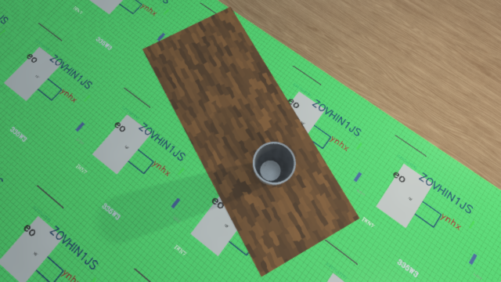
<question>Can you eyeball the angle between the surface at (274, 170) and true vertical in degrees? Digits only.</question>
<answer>90</answer>
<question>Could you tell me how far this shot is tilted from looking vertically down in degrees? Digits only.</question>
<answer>13</answer>
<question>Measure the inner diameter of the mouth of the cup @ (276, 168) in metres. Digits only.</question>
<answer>0.082</answer>
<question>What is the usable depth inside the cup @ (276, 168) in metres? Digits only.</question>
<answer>0.128</answer>
